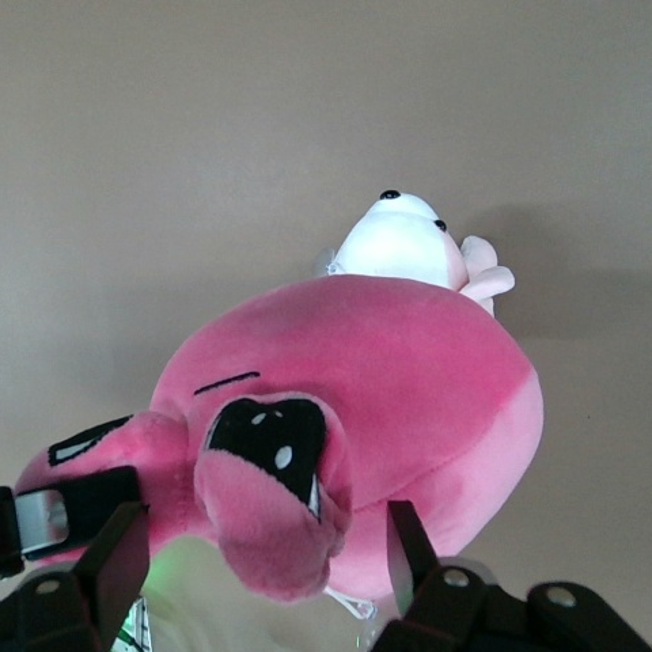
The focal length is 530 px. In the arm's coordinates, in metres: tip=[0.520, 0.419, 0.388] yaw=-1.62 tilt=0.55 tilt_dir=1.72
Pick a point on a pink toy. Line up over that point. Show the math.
Pink toy: pixel (344, 394)
Spot straight below the gripper: (266, 519)
Gap right in the picture ≈ 0.013 m
Gap up in the picture ≈ 0.035 m
Picture right, in the arm's axes = (cos(yaw), sin(yaw)) = (cos(-1.62), sin(-1.62)) = (-0.049, -0.999)
Picture up, in the arm's axes = (-sin(yaw), cos(yaw)) = (0.999, -0.049)
Move = gap right × picture right + gap up × picture up = 0.013 × (-0.049, -0.999) + 0.035 × (0.999, -0.049) = (0.034, -0.015) m
Target = tip + move = (0.520, 0.419) + (0.034, -0.015) = (0.554, 0.404) m
Length of the move = √(0.034² + (-0.015)²) = 0.037 m
Lined up to begin with (within 0.02 m)? 0.037 ≥ 0.02, so no
